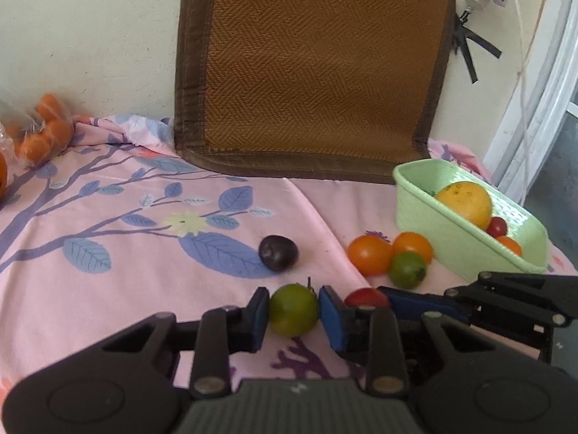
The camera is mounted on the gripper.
What would you say the width of the dark plum at (278, 253) is? 2.7 cm
Which is nearer to the camera, would you say: the large yellow fruit at (464, 204) or the green fruit at (293, 310)? the green fruit
which of the light green basket at (433, 225) and the dark plum at (278, 253) does the camera see from farther away the light green basket
